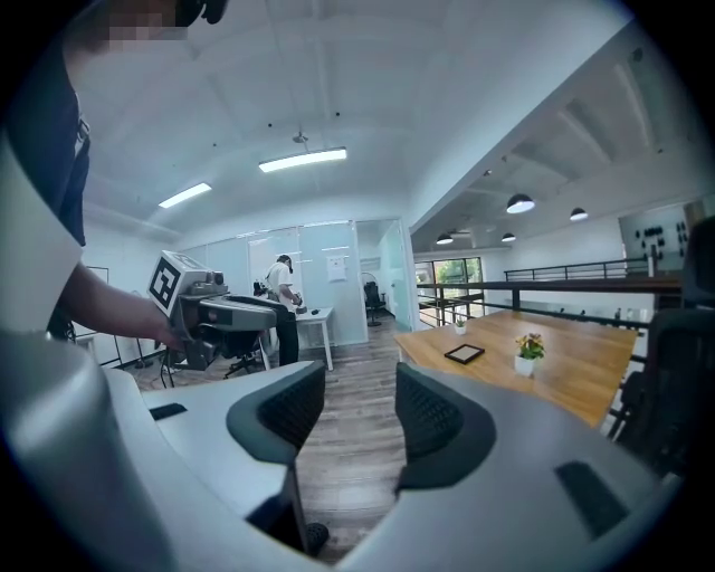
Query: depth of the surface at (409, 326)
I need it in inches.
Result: 126.5
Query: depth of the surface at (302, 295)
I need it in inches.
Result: 116.3
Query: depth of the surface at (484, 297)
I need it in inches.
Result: 230.7
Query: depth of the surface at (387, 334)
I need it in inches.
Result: 133.1
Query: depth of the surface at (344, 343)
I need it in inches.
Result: 118.7
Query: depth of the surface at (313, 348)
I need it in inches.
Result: 114.7
